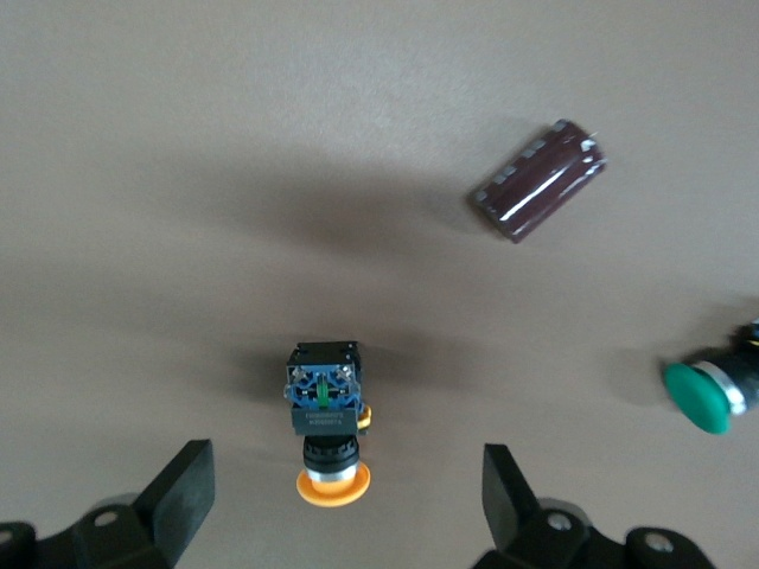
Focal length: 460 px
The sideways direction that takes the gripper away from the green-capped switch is left.
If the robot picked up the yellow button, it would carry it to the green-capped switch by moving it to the right in the frame.
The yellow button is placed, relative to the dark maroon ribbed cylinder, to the left in this shot.
